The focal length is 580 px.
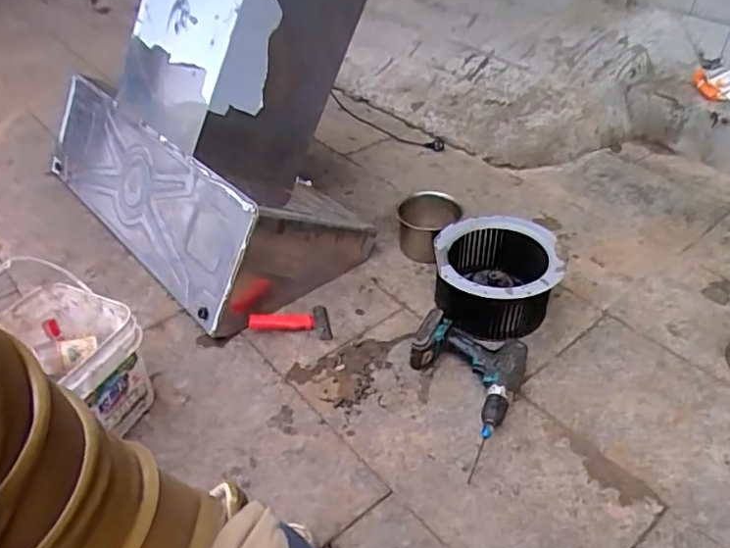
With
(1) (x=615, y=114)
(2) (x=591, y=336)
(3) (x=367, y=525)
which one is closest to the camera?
(3) (x=367, y=525)

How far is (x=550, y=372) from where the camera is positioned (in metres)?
1.079

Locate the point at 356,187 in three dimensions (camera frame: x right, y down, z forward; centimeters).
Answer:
(-2.4, -24.1, 163.9)

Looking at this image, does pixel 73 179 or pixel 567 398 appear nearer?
pixel 567 398

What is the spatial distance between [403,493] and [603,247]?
0.834 meters

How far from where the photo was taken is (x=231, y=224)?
1.154 metres

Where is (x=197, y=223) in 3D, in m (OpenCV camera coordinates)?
(-0.351, -0.106, 1.241)

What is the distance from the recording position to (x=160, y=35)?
1.456 metres

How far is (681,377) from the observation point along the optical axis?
1.064 metres

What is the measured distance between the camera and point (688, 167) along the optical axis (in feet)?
5.500

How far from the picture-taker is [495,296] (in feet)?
3.465

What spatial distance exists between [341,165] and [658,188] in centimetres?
92.1

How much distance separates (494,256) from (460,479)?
536mm

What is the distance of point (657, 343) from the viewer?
1.133 meters

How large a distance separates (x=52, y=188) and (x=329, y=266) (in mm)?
916

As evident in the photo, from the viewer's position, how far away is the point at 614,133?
1.875m

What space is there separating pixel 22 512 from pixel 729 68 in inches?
90.06

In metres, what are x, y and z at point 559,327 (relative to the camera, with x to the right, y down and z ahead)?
(0.400, 0.111, 1.172)

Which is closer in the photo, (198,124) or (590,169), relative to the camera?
(198,124)

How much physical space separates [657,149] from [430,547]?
1496 mm

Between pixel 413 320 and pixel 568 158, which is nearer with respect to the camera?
pixel 413 320

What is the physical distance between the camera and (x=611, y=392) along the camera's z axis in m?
1.039

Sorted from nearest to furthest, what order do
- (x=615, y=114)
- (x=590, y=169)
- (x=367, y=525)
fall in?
1. (x=367, y=525)
2. (x=590, y=169)
3. (x=615, y=114)
